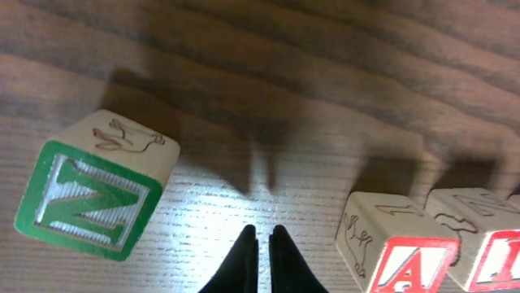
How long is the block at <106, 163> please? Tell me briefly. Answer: Looks like 4.1 cm.
